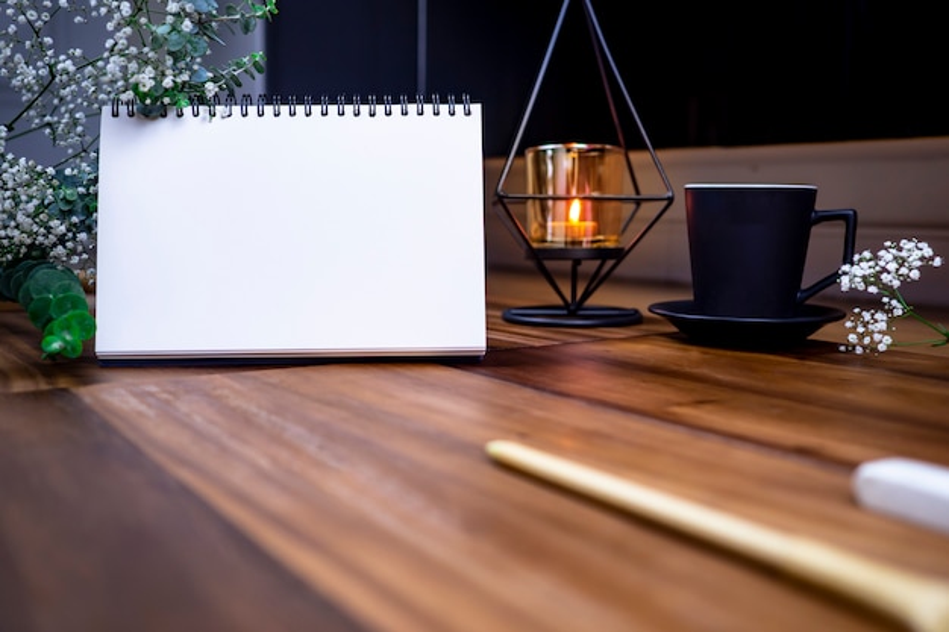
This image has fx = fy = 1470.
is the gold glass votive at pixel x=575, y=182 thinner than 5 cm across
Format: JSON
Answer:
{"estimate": false}
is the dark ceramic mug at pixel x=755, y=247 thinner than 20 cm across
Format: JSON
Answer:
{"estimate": true}
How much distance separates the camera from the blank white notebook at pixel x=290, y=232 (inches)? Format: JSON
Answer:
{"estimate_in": 32.1}
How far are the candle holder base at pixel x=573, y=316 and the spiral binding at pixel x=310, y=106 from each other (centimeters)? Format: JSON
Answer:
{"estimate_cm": 28.7}
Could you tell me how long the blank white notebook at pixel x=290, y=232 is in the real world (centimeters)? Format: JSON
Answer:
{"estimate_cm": 21.2}
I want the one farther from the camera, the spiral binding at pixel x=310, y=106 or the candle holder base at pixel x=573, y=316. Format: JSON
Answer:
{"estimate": "candle holder base"}
